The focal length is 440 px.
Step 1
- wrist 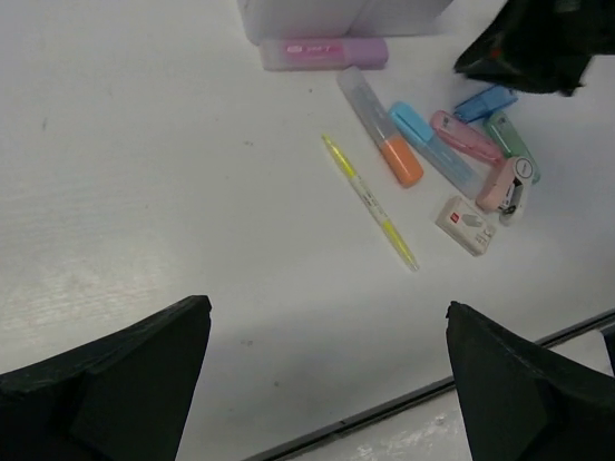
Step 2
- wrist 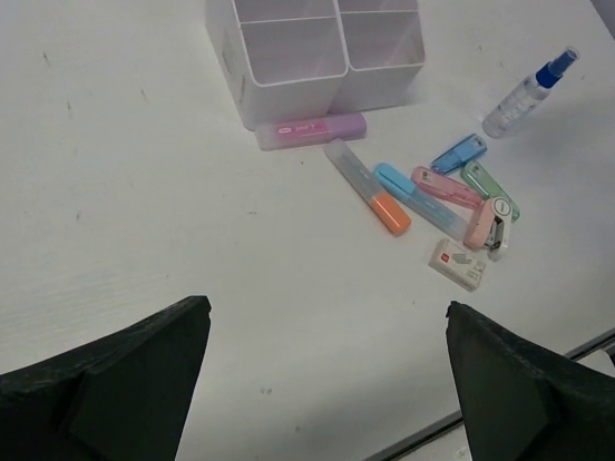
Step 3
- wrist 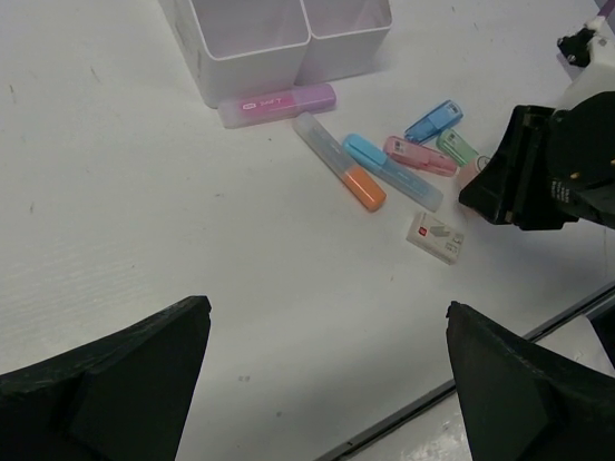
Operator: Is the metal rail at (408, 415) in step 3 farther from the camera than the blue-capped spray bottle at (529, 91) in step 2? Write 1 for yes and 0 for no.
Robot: 0
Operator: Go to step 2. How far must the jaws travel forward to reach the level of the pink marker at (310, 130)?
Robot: 29.7 cm
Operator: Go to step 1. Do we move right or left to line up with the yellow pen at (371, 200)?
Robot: right
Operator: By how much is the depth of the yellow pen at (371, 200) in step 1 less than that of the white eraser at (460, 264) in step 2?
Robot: 6.0 cm
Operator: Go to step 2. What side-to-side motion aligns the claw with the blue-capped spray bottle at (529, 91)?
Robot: right: 20.6 cm
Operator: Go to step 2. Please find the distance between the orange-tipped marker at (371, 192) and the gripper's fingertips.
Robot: 30.5 cm
